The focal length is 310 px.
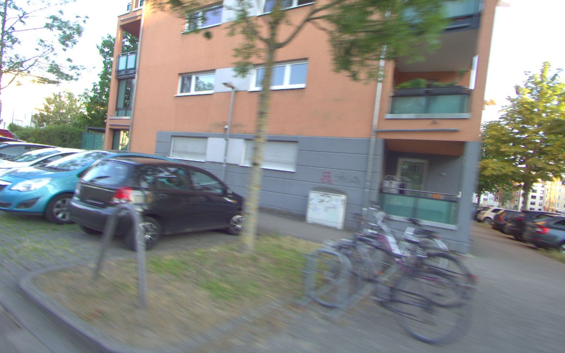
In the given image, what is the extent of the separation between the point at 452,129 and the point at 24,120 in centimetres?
8164

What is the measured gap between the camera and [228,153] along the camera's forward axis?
12518 mm

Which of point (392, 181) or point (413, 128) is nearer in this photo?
point (413, 128)

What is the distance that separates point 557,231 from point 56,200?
14.7 m

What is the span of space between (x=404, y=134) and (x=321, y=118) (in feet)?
8.95

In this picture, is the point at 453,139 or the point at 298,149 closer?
the point at 453,139

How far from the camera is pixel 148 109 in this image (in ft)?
51.7

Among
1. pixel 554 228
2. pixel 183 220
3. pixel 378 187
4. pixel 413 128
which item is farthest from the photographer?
pixel 554 228

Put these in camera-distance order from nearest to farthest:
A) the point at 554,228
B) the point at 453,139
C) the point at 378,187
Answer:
1. the point at 453,139
2. the point at 378,187
3. the point at 554,228

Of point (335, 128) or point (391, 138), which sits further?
point (335, 128)

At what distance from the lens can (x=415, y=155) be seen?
36.9 feet

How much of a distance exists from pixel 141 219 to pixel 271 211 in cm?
637

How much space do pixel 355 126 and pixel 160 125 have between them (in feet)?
32.4

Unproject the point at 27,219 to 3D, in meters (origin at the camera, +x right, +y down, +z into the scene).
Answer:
(-5.23, 0.85, 6.46)

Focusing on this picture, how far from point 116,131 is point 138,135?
2786 millimetres

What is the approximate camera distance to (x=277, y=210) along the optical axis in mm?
11010

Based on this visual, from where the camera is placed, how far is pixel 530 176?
18796 mm

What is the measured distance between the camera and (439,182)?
10.9 metres

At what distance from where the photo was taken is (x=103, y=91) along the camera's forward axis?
82.5ft

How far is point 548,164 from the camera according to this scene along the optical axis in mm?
18111

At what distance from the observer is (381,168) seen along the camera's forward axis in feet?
31.1

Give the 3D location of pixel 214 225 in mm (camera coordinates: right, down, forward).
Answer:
(-1422, 998, 6539)

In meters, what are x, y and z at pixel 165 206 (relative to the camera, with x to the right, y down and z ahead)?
(-2.00, 0.50, 5.36)
